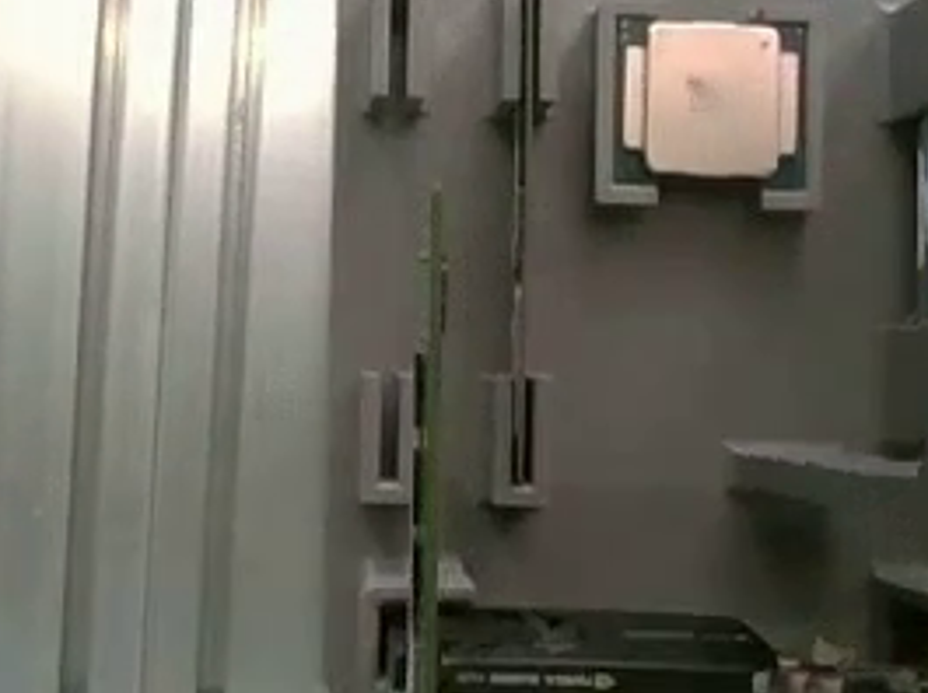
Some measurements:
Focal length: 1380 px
Am I right that the square silver processor socket at pixel (712, 110) is wider than 3 cm? Yes or no? yes
I'd like the distance from the camera to the square silver processor socket at pixel (712, 110). 38.5 cm
